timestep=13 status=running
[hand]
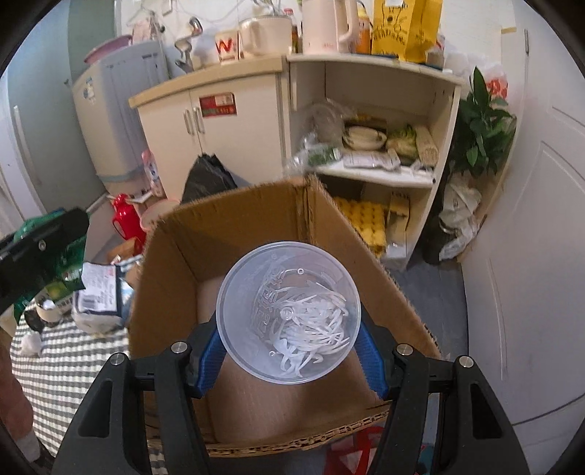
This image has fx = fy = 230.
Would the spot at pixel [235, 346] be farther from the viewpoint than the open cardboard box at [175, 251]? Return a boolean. False
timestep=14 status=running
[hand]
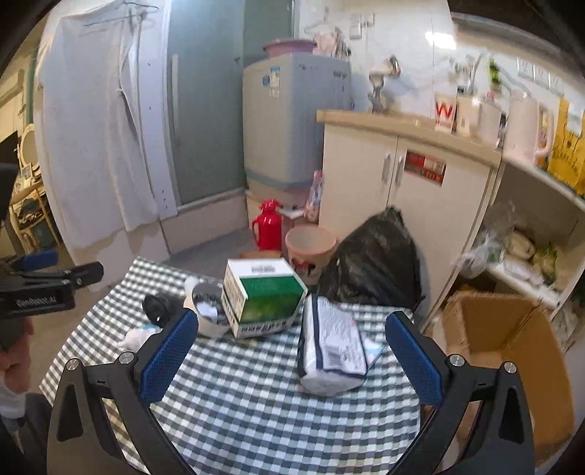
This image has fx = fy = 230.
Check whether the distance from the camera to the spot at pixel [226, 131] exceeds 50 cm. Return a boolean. True
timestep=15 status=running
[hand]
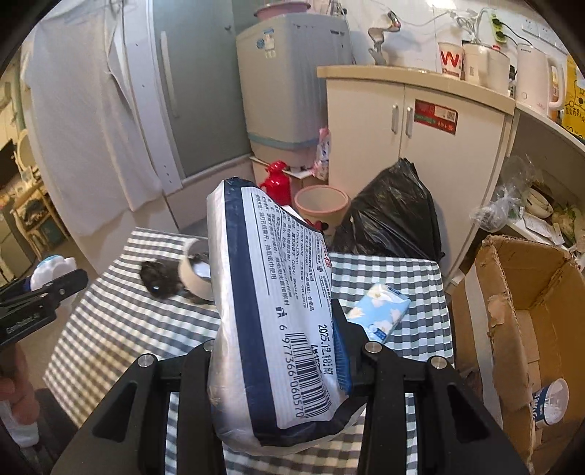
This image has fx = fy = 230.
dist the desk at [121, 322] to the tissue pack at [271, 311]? 31.9 cm.
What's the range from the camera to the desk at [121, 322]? 25.2 cm.
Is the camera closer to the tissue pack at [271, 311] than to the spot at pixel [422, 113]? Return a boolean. True
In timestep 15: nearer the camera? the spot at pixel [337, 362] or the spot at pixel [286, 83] The spot at pixel [337, 362].
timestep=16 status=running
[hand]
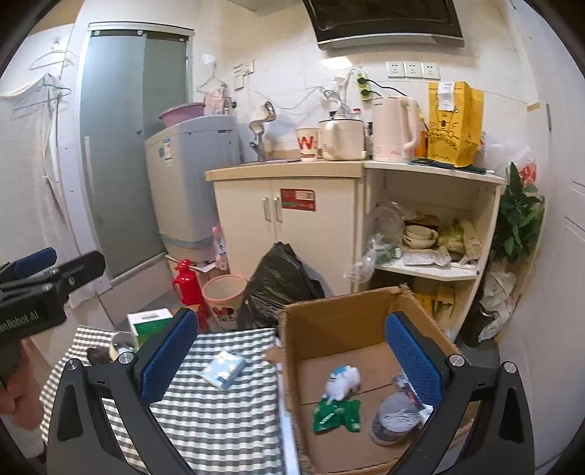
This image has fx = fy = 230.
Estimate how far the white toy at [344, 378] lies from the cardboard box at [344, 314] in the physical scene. 11.2 cm.
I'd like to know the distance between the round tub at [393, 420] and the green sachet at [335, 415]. 10.2 cm.
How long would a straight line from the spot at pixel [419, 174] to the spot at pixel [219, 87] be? 137.1 cm.
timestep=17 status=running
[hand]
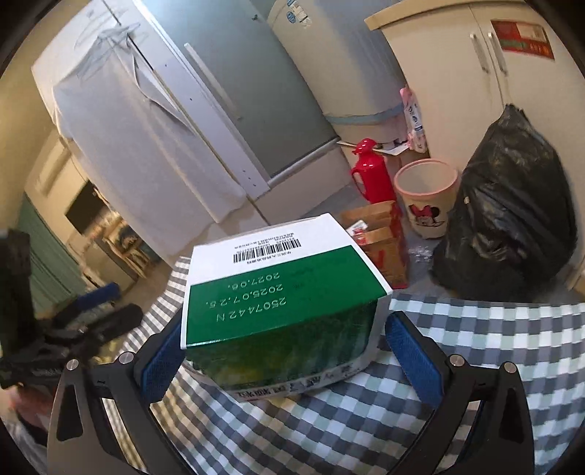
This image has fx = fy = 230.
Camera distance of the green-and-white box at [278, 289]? 9.3 cm.
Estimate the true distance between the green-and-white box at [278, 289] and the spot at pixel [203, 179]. 104.1 cm.
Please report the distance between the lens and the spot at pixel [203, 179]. 98.6 cm.
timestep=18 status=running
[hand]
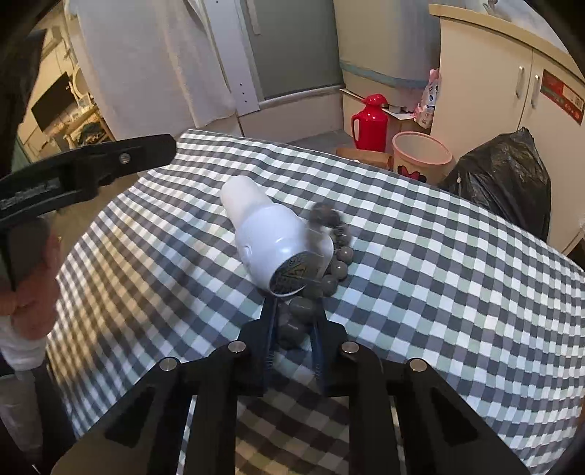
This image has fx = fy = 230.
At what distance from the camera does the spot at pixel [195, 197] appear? 20.7 cm.
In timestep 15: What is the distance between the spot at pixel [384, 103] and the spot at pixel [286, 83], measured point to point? 41.6 cm.
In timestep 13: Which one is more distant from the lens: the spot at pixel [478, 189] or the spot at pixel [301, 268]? The spot at pixel [478, 189].
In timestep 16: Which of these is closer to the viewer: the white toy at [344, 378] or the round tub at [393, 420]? The round tub.
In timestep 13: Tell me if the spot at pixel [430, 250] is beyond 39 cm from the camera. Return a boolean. True
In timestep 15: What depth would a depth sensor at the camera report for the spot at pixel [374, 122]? 68.3 cm.
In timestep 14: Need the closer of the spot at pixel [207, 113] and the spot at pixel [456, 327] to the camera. The spot at pixel [456, 327].
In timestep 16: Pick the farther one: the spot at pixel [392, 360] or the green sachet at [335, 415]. The spot at pixel [392, 360].
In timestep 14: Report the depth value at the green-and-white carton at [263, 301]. 26.2 cm.
